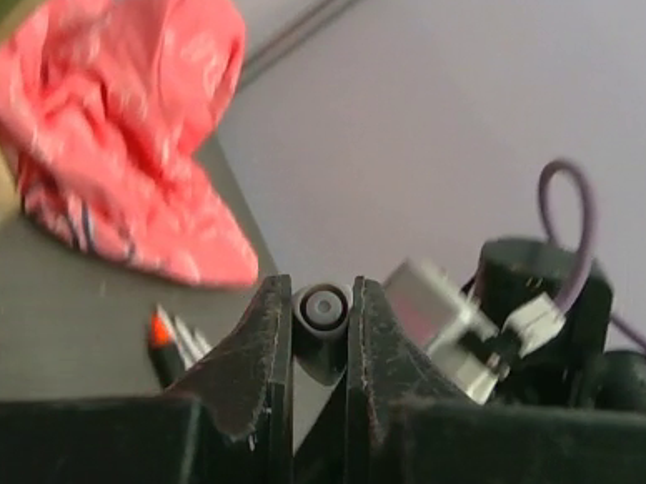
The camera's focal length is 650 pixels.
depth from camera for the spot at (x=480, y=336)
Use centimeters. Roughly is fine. Maybe 27 cm.
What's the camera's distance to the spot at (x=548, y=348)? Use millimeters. 348 mm or so.
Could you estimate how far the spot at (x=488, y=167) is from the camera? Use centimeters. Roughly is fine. It's about 81 cm away.
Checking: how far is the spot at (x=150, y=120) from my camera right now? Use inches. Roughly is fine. The camera is 23 in from the spot at (x=150, y=120).
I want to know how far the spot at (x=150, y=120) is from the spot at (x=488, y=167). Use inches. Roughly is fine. They're about 17 in apart.
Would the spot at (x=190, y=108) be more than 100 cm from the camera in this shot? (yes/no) no
